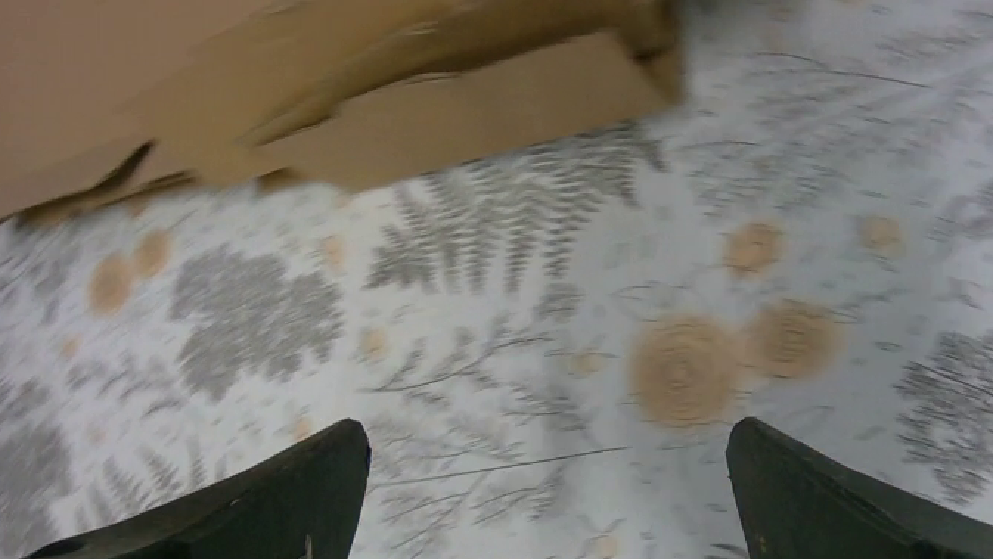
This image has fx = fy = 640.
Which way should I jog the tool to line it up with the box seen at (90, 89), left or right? left
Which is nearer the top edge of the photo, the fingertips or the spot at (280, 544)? the fingertips
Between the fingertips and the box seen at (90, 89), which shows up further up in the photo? the box seen at (90, 89)
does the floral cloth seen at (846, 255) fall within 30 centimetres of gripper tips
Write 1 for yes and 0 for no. 1
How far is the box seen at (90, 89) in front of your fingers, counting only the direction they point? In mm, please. 317
